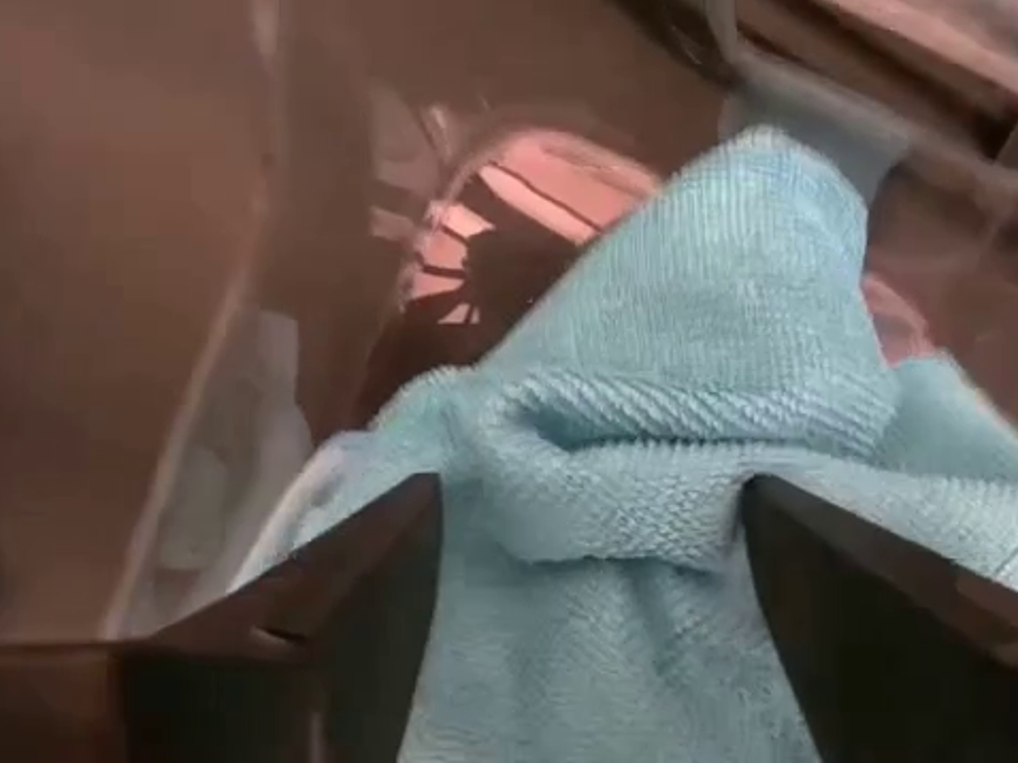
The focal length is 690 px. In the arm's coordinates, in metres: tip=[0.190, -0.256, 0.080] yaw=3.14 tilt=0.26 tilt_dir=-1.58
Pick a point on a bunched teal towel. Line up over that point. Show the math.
Bunched teal towel: at (682, 401)
Going straight down, the gripper lands at: (603, 502)
Offset right in the picture: about 0.012 m
Offset up in the picture: about 0.016 m
Picture right, in the arm's axes = (cos(yaw), sin(yaw)) = (cos(3.14), sin(3.14)) = (-1.000, 0.002)
Picture up, in the arm's axes = (-sin(yaw), cos(yaw)) = (-0.002, -1.000)
Move = offset right * picture right + offset up * picture up = 0.012 * (-1.000, 0.002) + 0.016 * (-0.002, -1.000) = (-0.012, -0.016) m
New position = tip + move = (0.190, -0.256) + (-0.012, -0.016) = (0.178, -0.272) m
Length of the move = sqrt((-0.012)^2 + (-0.016)^2) = 0.02000 m
Lined up before moving (within 0.02 m)? 0.02000 >= 0.02, so no
